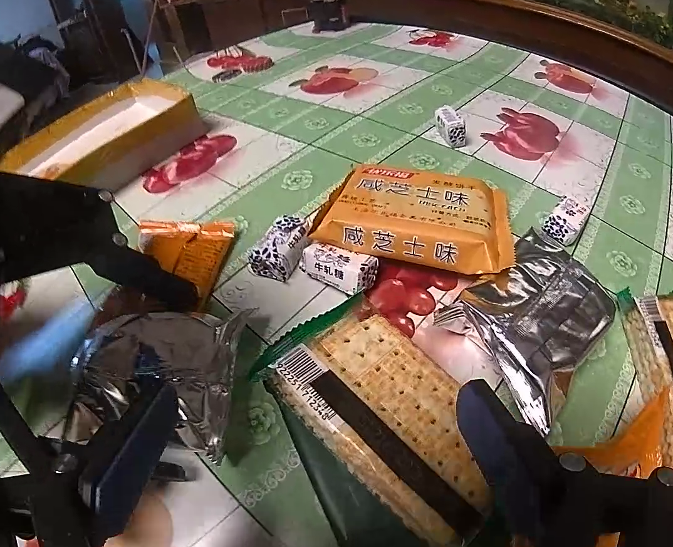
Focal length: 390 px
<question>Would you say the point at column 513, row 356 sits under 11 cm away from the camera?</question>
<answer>no</answer>
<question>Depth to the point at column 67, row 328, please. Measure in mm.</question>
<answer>roughly 191 mm</answer>
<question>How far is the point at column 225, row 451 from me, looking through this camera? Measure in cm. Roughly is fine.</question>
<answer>roughly 14 cm</answer>
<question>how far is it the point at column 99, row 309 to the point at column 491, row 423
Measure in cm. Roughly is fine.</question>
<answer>roughly 21 cm</answer>
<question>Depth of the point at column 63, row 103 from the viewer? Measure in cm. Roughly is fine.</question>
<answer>roughly 284 cm</answer>
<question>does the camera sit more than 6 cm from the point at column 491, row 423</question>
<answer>yes</answer>
